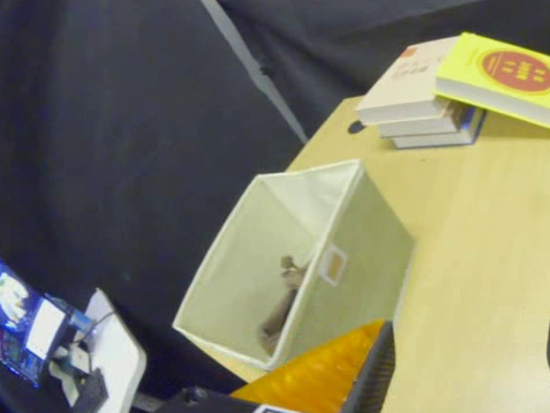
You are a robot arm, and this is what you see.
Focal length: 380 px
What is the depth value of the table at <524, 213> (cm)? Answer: roughly 41.0 centimeters
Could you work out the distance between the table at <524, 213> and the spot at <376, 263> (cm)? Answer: roughly 21.1 centimeters
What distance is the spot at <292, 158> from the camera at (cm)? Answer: roughly 131.1 centimeters
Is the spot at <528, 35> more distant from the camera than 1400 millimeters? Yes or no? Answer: no
